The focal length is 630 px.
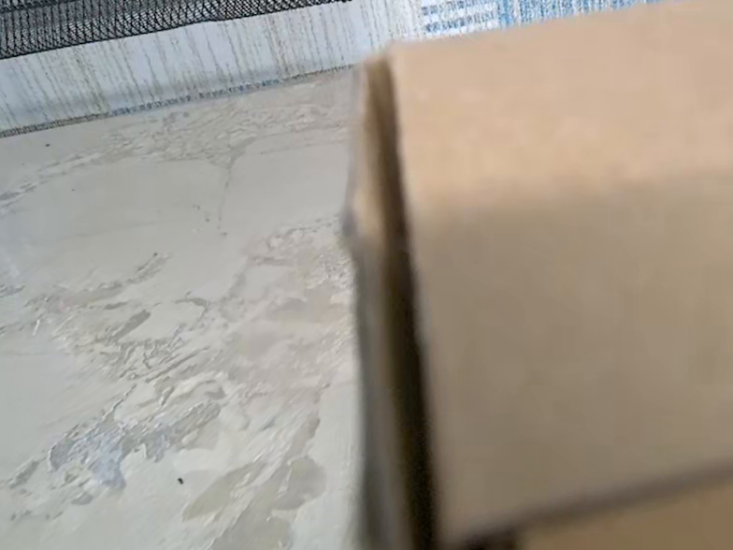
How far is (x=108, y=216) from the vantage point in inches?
16.57

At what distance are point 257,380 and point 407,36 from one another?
35.8 centimetres

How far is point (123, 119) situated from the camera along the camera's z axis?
1.814 feet

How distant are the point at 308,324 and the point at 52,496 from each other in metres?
0.11

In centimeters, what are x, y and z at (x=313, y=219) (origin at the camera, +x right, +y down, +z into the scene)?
(-2.7, -3.0, 35.7)

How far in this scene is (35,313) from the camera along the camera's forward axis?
1.165ft

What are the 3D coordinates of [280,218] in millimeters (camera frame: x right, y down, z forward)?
(-46, -31, 369)

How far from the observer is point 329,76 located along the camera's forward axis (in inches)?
20.56

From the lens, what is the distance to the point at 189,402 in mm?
273

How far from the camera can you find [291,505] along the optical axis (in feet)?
0.73

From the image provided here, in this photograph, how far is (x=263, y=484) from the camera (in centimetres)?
23.2

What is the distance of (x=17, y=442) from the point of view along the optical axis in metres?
0.28

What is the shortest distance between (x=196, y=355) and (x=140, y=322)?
0.05 meters

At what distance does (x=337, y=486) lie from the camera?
222 mm

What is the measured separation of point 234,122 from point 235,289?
0.670ft

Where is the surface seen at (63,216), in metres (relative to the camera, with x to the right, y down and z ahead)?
(-0.188, -0.037, 0.436)
